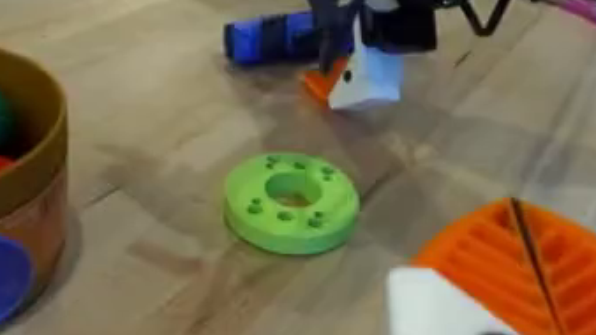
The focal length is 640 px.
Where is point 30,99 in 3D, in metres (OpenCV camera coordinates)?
(-0.141, -0.036, 0.359)

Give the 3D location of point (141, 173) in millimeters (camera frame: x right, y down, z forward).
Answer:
(-105, 5, 449)

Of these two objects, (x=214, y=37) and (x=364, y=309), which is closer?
(x=364, y=309)

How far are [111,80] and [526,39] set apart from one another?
47.0cm

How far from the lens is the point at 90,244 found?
1.274ft

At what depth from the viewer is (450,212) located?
0.456 metres

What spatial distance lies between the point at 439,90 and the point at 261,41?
6.83 inches

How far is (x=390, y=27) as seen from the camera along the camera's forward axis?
0.465m

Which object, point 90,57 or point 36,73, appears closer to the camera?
point 36,73

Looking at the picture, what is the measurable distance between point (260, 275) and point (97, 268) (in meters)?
0.091

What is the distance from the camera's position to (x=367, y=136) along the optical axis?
20.62 inches

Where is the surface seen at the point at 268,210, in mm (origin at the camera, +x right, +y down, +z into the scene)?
(-18, 27, 403)

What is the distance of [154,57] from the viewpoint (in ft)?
1.915

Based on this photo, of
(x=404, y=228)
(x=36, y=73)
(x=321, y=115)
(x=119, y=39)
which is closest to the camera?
(x=36, y=73)

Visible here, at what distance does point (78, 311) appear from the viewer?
347 millimetres

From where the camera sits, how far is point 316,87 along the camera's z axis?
0.564m

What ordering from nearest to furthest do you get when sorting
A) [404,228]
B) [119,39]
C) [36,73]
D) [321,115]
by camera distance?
[36,73] → [404,228] → [321,115] → [119,39]

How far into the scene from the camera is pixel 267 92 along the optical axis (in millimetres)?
561

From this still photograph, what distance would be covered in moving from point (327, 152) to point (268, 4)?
0.279 metres

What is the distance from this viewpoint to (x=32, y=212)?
1.005ft

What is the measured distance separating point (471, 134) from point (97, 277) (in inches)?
13.01

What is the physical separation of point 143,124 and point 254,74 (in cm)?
12.7

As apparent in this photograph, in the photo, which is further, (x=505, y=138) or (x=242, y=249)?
(x=505, y=138)
